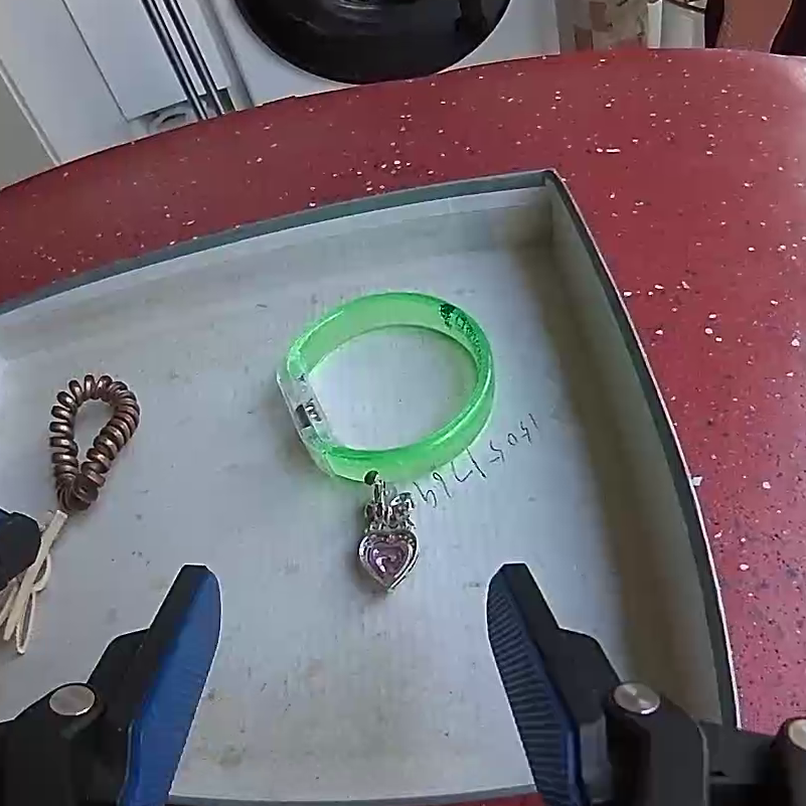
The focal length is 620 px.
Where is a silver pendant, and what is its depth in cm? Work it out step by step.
Position in the image: (386, 552)
Endpoints: (384, 591), (393, 491)
Apparent span = sqrt((393 - 384)^2 + (591 - 491)^2) = 100 px
True span ≈ 3.1 cm
Depth = focal length * true span / apparent span = 620 * 3.1 / 100 = 19.2 cm
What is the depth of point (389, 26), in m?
0.944
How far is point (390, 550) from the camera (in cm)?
18.1
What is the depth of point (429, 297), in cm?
22.3
